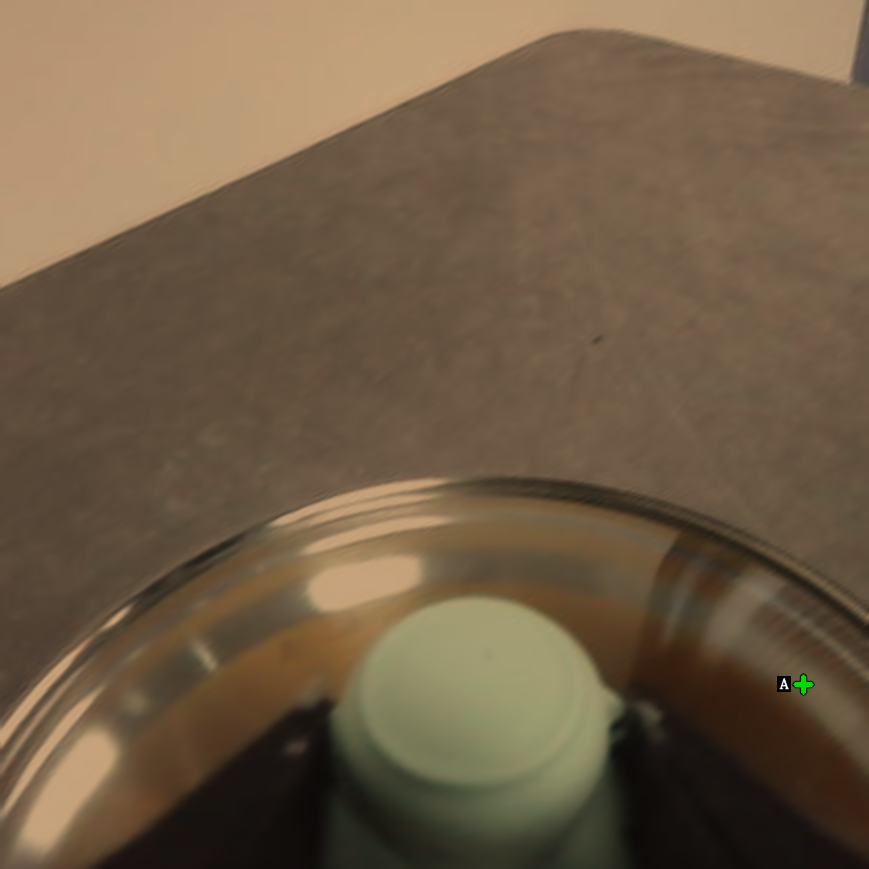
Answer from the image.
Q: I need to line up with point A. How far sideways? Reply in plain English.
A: 2.2 in to the right, roughly.
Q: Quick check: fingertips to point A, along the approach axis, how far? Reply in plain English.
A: 1.7 in more.
